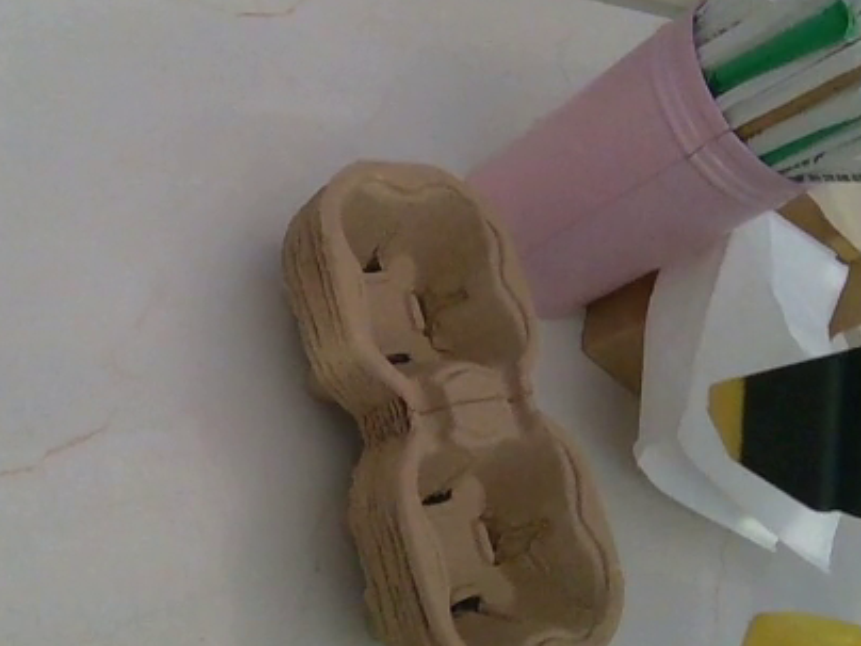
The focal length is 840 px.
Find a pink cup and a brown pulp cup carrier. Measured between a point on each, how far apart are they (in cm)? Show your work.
Pink cup: pixel (623, 182), depth ~ 39.8 cm
Brown pulp cup carrier: pixel (476, 519), depth ~ 36.6 cm
Offset in the image plane ~ 17.1 cm
Depth offset = 39.8 - 36.6 = 3.2 cm
Total distance = sqrt(offset in the image plane**2 + depth offset**2) = sqrt(17.1**2 + 3.2**2) = 17.4 cm
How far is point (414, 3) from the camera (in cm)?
53.2
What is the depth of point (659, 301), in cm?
46.4
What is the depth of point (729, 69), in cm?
34.9
